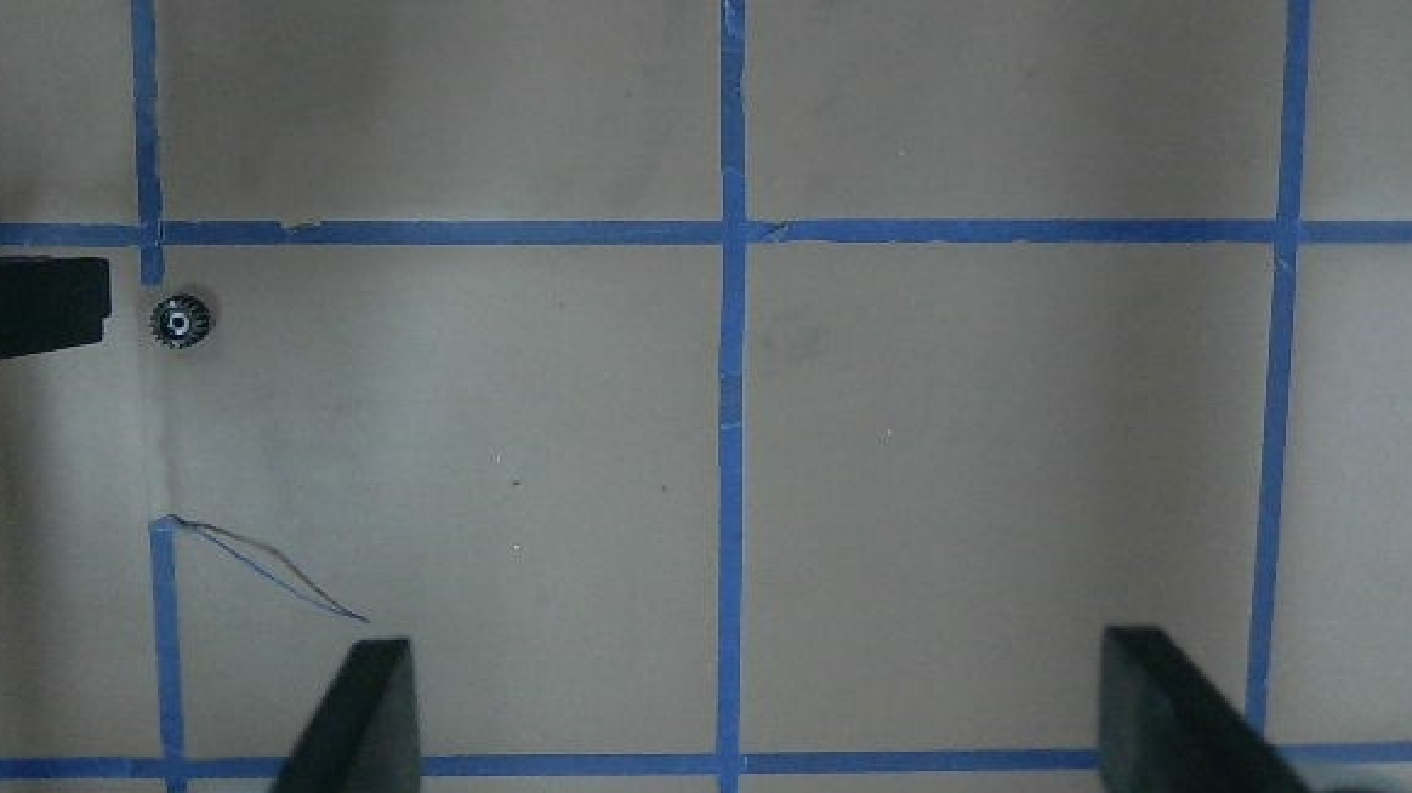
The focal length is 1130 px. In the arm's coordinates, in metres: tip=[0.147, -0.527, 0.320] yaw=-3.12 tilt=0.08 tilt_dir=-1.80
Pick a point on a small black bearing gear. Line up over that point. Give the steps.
Small black bearing gear: pixel (180, 323)
Going straight down, the gripper lands at: (684, 359)
Gap right in the image ≈ -0.213 m
Gap up in the image ≈ 0.020 m
Image right, in the arm's axes = (cos(yaw), sin(yaw)) = (cos(-3.12), sin(-3.12)) = (-1.000, -0.022)
Image up, in the arm's axes = (-sin(yaw), cos(yaw)) = (0.022, -1.000)
Move = gap right × image right + gap up × image up = -0.213 × (-1.000, -0.022) + 0.020 × (0.022, -1.000) = (0.213, -0.015) m
Goal = tip + move = (0.147, -0.527) + (0.213, -0.015) = (0.360, -0.542) m
Distance to move = √(0.213² + (-0.015)²) = 0.214 m
Lined up before moving (within 0.02 m)? 0.214 ≥ 0.02, so no
